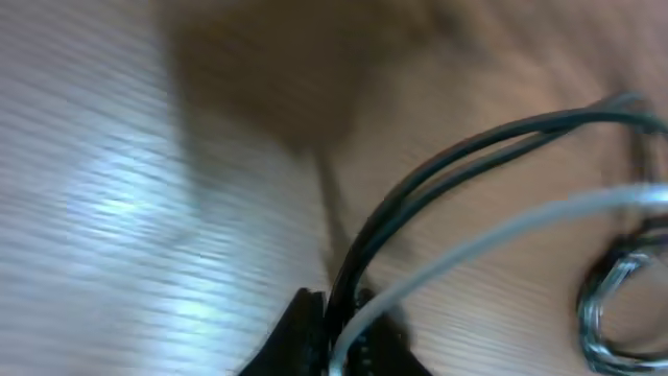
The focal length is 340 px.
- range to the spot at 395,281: 16.5 cm
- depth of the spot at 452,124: 14.2 cm
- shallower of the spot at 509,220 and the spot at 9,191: the spot at 9,191
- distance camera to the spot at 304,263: 14.5 cm
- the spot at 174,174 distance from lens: 11.6 cm
